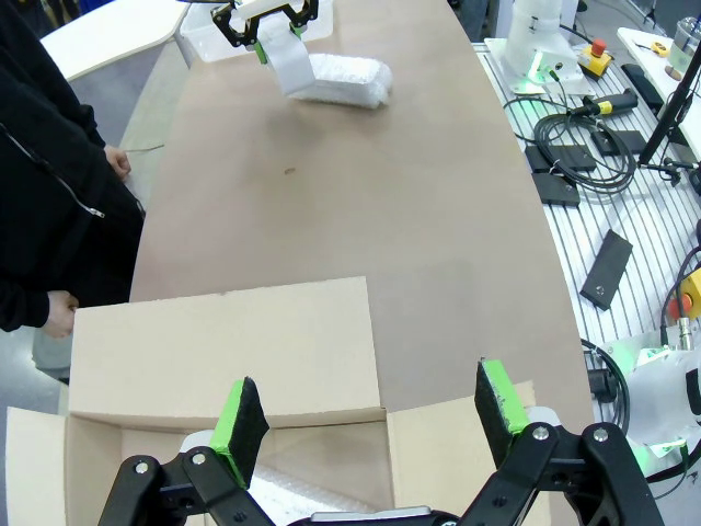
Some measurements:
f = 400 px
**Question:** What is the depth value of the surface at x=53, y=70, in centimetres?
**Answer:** 50.8 cm.

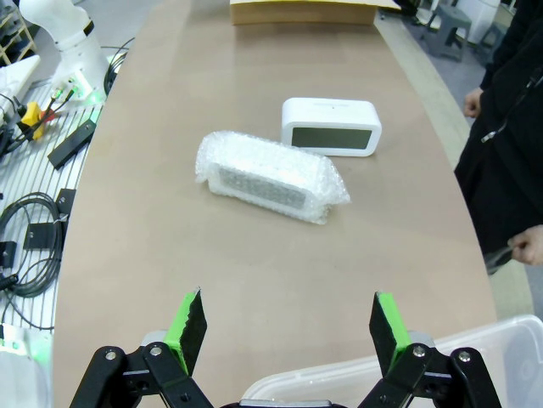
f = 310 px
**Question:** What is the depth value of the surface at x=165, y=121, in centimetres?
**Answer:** 47.7 cm.

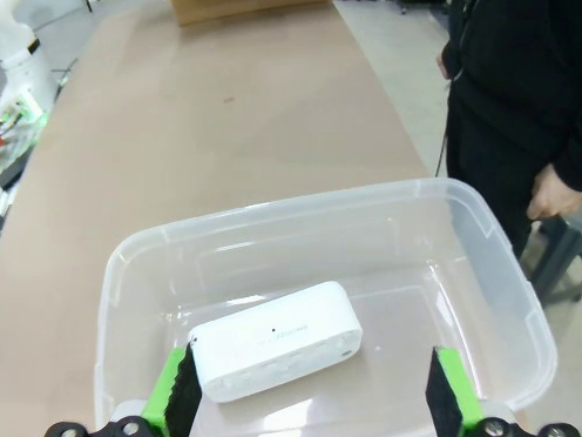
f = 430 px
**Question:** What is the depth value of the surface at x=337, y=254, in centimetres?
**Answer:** 40.4 cm.

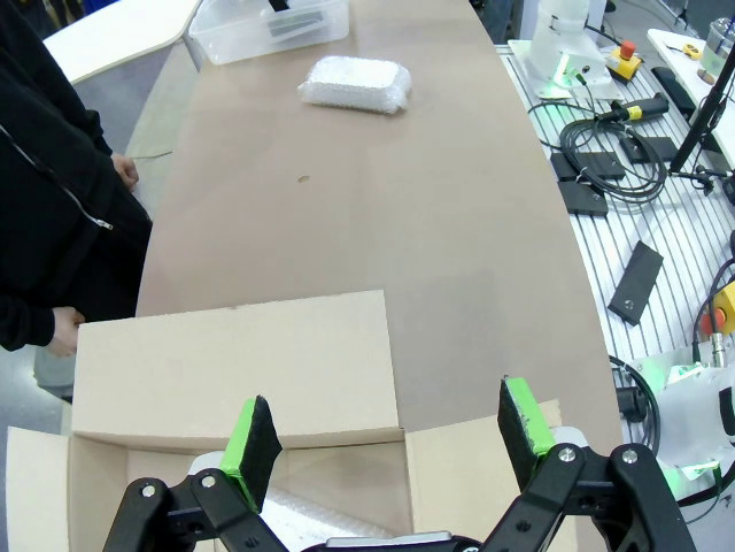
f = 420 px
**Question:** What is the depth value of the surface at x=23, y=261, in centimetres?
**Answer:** 49.0 cm.

